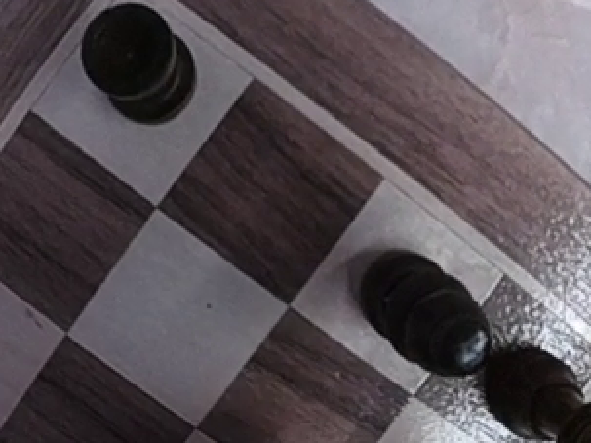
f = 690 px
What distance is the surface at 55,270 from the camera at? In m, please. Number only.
0.124
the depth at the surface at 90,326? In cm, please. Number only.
12.5
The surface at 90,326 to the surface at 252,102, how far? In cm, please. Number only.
5.2
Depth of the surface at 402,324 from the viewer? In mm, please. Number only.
103
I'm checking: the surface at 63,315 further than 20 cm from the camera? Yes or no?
no
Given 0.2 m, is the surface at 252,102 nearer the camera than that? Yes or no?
yes
